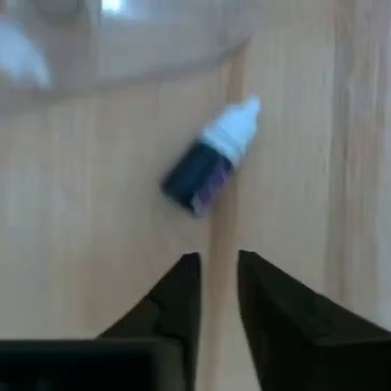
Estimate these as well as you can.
Prompt: Teleop check: in the wrist view, should I jog up or down to line up with the small dark-purple food coloring bottle at pixel (209, 163), and how far? Use mm. No need to be exact.
Response: up: 24

Prompt: How far to go forward till I'm level with the small dark-purple food coloring bottle at pixel (209, 163)? Use mm. No need to be exact.
Response: 25

